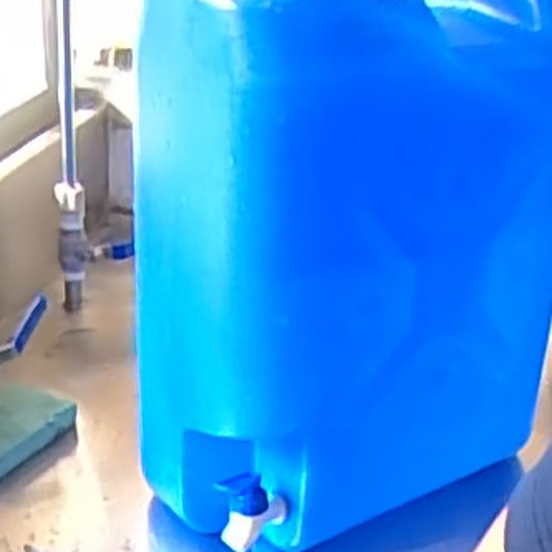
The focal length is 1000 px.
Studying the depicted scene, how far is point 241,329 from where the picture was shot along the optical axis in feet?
2.03

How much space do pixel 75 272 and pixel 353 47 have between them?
572mm

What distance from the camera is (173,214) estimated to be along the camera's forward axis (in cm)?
64.7

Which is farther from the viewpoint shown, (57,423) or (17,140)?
(17,140)

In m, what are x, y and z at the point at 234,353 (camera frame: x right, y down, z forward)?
(-0.026, 0.049, 0.628)

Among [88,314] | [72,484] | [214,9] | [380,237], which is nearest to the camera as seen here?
[214,9]

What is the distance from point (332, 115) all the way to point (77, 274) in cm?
56.6

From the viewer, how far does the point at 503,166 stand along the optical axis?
2.248 ft

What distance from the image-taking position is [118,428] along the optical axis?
2.991ft

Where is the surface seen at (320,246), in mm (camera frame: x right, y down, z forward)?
(27, -18, 603)

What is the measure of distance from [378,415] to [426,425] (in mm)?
56

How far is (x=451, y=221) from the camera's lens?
2.204ft

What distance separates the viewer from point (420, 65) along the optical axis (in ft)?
2.06

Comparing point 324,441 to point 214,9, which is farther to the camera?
point 324,441

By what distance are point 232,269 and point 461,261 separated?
173mm

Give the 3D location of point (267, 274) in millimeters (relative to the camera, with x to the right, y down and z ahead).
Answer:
(-5, -1, 602)

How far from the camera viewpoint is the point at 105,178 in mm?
1311

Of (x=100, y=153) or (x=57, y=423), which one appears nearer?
(x=57, y=423)

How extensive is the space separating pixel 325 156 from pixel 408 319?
0.15 m

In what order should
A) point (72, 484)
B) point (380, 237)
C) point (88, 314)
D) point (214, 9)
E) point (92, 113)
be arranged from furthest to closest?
point (92, 113) > point (88, 314) > point (72, 484) > point (380, 237) > point (214, 9)

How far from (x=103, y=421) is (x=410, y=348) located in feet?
1.14

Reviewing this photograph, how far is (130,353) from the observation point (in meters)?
1.07

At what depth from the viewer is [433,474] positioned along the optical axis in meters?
0.77
